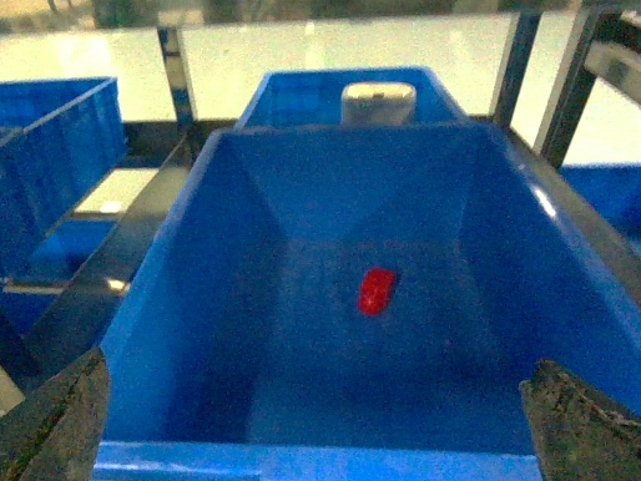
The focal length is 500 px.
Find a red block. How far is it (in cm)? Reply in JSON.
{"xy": [377, 290], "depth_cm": 58.1}
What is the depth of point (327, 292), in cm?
63.6
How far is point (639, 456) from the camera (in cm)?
7.2
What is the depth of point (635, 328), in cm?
31.4
